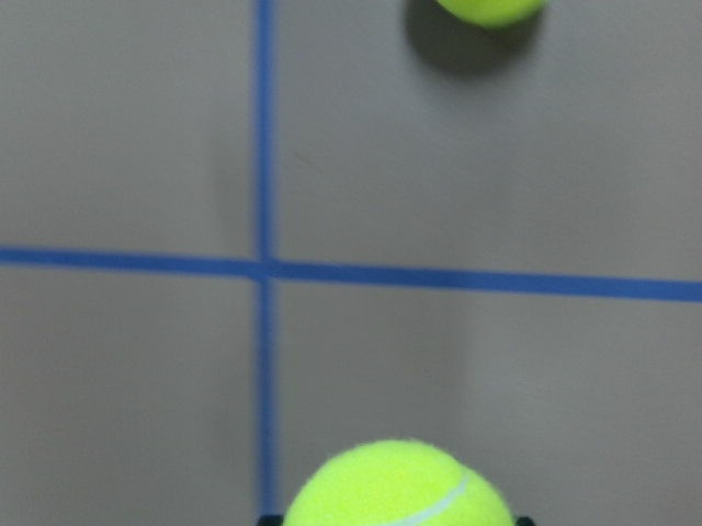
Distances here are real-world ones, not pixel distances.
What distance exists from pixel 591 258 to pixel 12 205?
326 millimetres

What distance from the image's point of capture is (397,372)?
27.4cm

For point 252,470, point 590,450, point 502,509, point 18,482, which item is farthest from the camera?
point 18,482

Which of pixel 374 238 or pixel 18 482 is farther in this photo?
pixel 18 482

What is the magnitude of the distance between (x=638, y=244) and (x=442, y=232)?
0.320 feet

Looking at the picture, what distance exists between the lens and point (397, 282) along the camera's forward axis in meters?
0.27

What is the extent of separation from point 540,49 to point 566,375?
0.17 metres

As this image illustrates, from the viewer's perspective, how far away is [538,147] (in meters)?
0.26

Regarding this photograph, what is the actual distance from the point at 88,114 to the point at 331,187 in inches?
5.77

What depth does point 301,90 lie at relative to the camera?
0.887 ft

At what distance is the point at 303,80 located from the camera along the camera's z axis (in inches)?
10.63

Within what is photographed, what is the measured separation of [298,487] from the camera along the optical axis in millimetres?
286

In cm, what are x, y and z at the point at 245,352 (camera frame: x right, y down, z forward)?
(-6.0, 5.1, 28.5)

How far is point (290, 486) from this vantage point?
28.7 centimetres

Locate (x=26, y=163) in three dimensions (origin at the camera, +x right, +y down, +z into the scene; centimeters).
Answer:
(-18.9, -5.7, 29.4)

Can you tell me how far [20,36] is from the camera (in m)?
0.29

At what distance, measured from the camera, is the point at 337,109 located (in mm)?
269

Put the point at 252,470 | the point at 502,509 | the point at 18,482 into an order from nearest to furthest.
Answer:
the point at 502,509 < the point at 252,470 < the point at 18,482

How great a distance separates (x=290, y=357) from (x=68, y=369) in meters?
0.14

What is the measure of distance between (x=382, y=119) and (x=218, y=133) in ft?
0.29

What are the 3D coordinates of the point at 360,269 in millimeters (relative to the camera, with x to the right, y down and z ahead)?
(5, 4, 273)

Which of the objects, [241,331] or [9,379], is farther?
[9,379]
